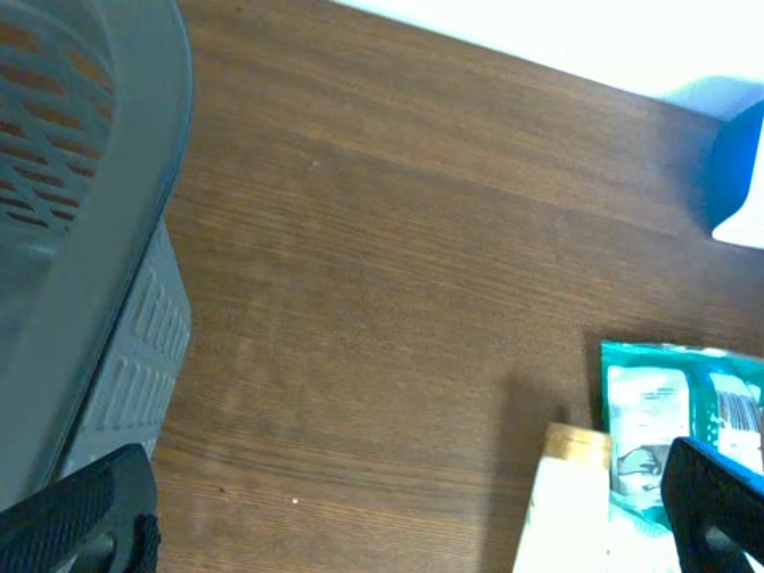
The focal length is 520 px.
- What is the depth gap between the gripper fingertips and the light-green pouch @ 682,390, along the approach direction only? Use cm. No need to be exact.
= 27
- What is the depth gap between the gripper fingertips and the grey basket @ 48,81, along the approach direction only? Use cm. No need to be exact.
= 15
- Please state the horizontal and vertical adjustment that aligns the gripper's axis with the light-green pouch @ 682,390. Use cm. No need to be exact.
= right by 22, then down by 18
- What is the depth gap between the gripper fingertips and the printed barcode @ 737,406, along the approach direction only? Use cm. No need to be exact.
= 25
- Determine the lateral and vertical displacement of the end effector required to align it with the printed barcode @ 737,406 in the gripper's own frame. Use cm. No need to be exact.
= right by 26, then down by 19
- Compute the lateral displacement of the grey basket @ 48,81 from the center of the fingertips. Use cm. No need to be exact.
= left by 15
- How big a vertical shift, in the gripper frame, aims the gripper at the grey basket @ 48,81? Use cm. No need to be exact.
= up by 6
